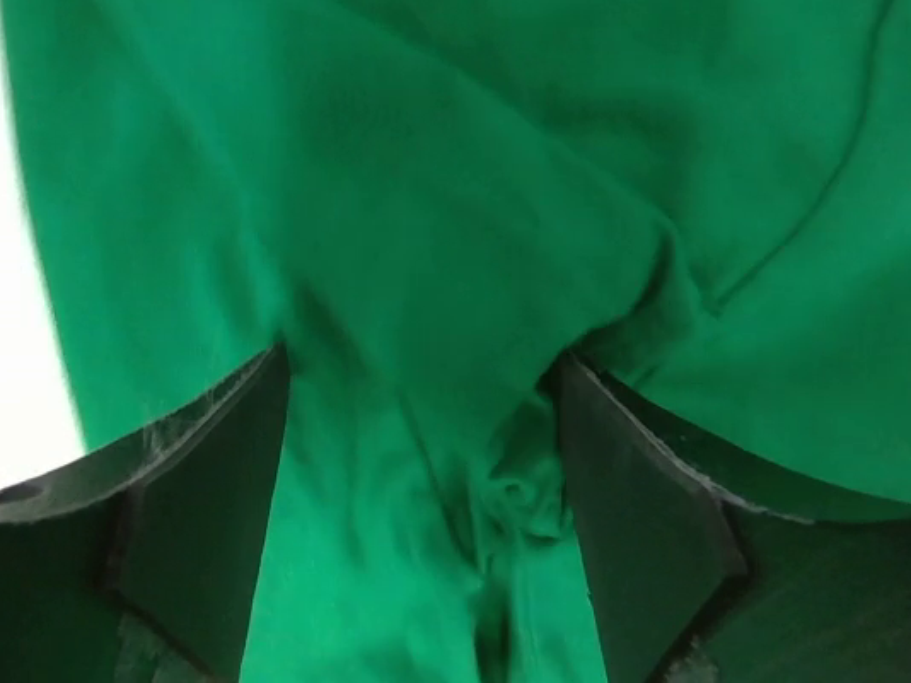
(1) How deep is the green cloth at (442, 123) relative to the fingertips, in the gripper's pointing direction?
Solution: 24 mm
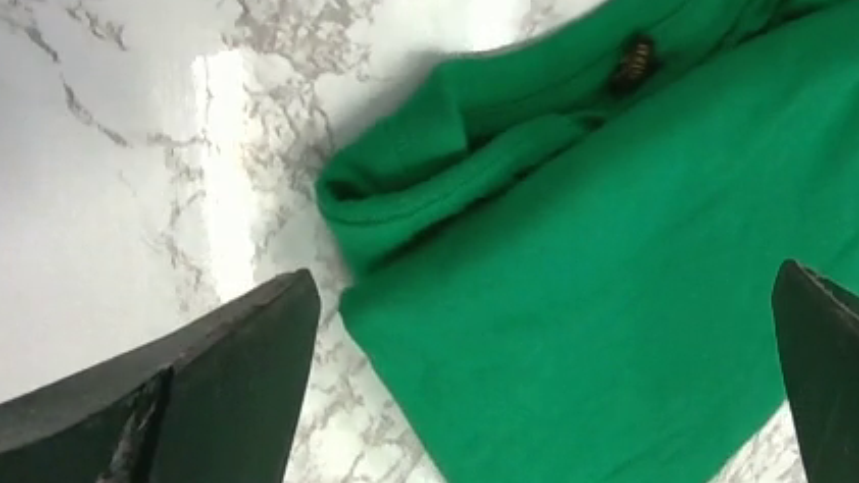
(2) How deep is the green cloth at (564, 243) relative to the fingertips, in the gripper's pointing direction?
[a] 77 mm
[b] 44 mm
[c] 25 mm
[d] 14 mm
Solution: [b] 44 mm
